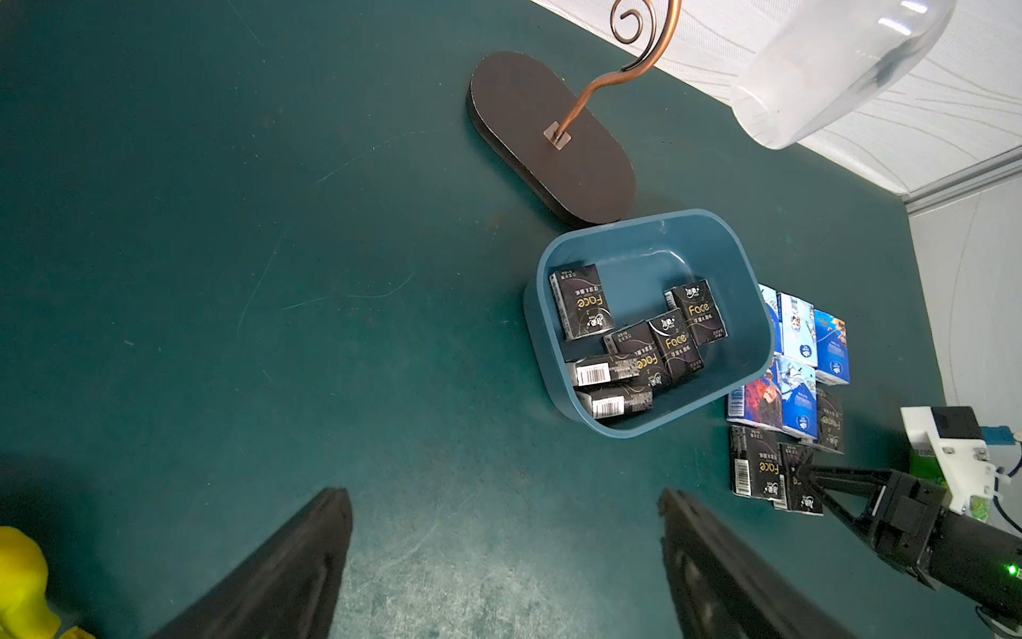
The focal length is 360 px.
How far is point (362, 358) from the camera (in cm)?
28.7
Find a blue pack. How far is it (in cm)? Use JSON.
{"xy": [832, 336], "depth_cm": 42.7}
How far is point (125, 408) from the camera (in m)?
0.236
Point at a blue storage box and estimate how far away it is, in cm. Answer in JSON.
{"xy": [661, 251], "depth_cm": 40.0}
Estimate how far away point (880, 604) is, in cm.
38.4
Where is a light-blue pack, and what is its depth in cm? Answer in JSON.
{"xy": [796, 311], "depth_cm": 41.5}
